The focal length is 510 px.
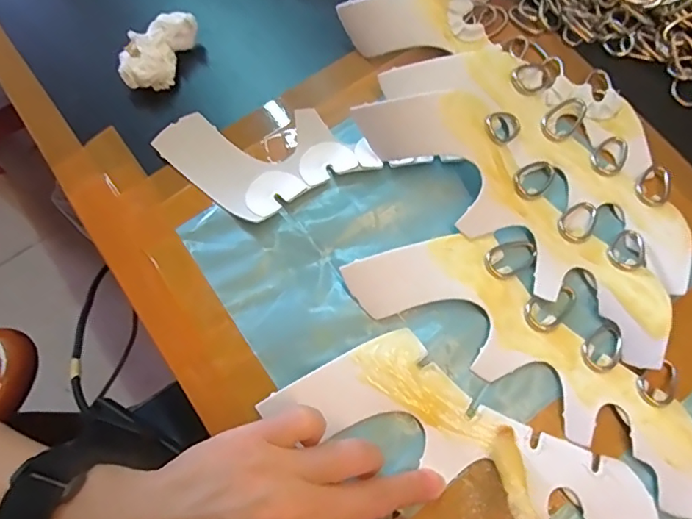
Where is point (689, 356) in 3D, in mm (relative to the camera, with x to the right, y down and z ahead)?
(195, 55, 291)

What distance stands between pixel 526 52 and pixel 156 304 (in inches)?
11.52

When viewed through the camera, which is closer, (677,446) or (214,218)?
(677,446)

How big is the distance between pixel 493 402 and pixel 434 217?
114 mm

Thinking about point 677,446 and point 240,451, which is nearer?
point 240,451

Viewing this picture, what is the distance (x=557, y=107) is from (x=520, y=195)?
0.07m

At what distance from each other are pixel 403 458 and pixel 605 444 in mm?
108

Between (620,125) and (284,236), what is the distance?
8.86 inches

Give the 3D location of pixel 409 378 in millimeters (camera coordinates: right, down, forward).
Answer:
(35, 66, 283)

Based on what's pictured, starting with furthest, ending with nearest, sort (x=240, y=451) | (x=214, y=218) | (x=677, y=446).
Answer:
(x=214, y=218), (x=677, y=446), (x=240, y=451)

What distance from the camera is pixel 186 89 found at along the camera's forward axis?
1.167 feet

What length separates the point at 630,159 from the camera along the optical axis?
0.32 metres

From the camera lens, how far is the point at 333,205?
0.32m

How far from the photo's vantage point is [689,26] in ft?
1.12

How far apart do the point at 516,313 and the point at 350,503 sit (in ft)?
0.46

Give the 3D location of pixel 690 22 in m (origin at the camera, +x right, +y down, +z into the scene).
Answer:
(0.230, -0.158, 0.343)

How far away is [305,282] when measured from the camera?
0.31 metres

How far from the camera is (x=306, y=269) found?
311 millimetres

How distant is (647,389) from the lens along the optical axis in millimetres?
283

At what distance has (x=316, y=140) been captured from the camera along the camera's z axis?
0.33m

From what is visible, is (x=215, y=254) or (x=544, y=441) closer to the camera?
(x=544, y=441)

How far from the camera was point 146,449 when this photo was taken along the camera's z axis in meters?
0.25

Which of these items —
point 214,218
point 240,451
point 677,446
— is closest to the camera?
point 240,451
